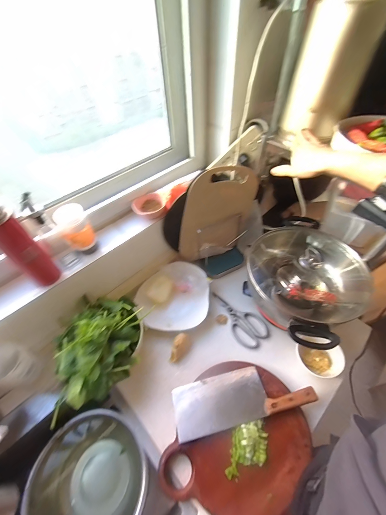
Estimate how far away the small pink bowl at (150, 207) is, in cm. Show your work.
Opposite edges: (131, 205), (165, 205)
Real size ≈ 10.1 cm
Size in the image = 165 - 131 = 34 px
Focal length ≈ 230 px
Depth = focal length × real size / size in the image = 230 × 10.1 / 34 = 68.3 cm
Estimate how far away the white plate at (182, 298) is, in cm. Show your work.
Opposite edges: (133, 298), (209, 298)
Real size ≈ 23.9 cm
Size in the image = 209 - 133 = 76 px
Depth = focal length × real size / size in the image = 230 × 23.9 / 76 = 72.3 cm
